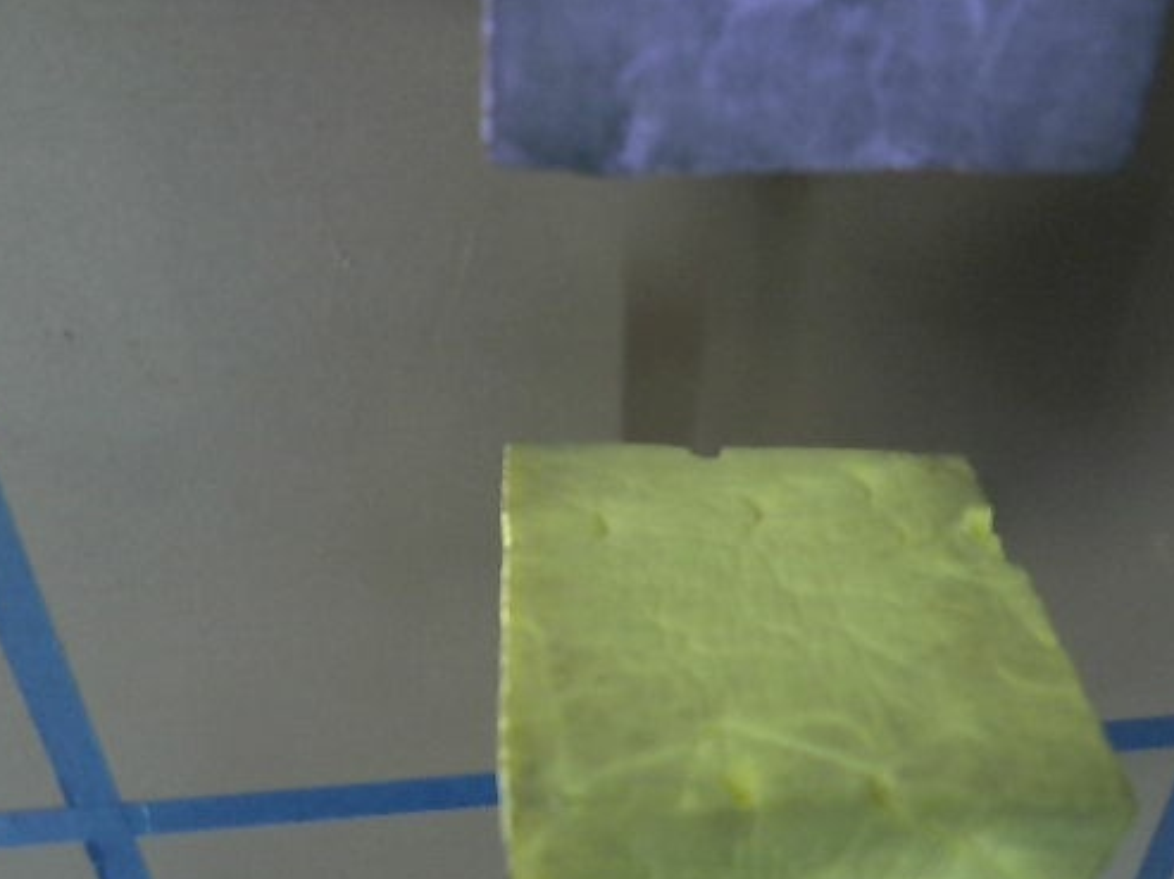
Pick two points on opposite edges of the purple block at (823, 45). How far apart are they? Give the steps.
Physical size ≈ 6.0 cm
Edges: (489, 45), (1156, 45)
Apparent size = 1156 − 489 = 667 px
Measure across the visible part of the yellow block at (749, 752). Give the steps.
Physical size ≈ 6.0 cm
Edges: (501, 752), (1108, 752)
Apparent size = 1108 − 501 = 607 px
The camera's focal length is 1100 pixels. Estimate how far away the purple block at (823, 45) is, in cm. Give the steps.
Distance = focal length × physical size ÷ apparent size = 1100 × 6.0 ÷ 667 = 9.9 cm
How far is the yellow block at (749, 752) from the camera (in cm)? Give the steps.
Distance = focal length × physical size ÷ apparent size = 1100 × 6.0 ÷ 607 = 10.9 cm
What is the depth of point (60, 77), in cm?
14.5
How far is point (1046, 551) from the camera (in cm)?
21.3
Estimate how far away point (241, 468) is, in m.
0.18
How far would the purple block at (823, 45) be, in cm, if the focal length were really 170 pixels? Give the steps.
Distance = focal length × physical size ÷ apparent size = 170 × 6.0 ÷ 667 = 1.5 cm
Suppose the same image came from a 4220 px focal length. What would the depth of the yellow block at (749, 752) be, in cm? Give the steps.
Distance = focal length × physical size ÷ apparent size = 4220 × 6.0 ÷ 607 = 41.7 cm
